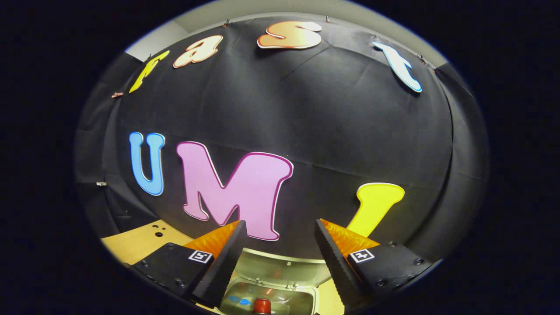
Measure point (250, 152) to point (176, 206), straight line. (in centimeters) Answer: Approximately 41.7 cm.
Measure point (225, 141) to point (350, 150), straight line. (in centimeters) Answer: Approximately 29.6 cm.
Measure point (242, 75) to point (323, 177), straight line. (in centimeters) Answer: Approximately 35.4 cm.
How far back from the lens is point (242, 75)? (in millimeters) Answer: It's 288 mm away.
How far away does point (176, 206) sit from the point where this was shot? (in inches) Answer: Somewhere near 16.0 in.
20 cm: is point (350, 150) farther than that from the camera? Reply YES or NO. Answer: YES
